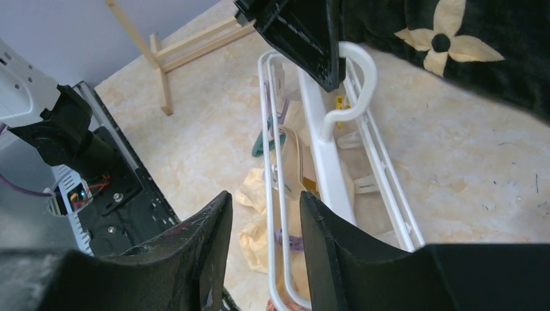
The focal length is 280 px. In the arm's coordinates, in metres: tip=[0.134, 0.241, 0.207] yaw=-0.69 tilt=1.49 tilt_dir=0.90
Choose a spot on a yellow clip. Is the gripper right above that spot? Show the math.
Yellow clip: pixel (338, 97)
Spot straight below the gripper: (312, 279)
Error right in the image ≈ 0.064 m
Error up in the image ≈ 0.252 m
Image right, in the arm's axes = (cos(yaw), sin(yaw)) = (cos(-0.69), sin(-0.69)) = (0.771, -0.637)
Image up, in the arm's axes = (-sin(yaw), cos(yaw)) = (0.637, 0.771)
Move = error right × image right + error up × image up = 0.064 × (0.771, -0.637) + 0.252 × (0.637, 0.771) = (0.210, 0.154) m
New position = tip + move = (0.134, 0.241) + (0.210, 0.154) = (0.344, 0.395) m
Length of the move = √(0.210² + 0.154²) = 0.260 m
Lined up (within 0.02 m)? 0.260 ≥ 0.02, so no
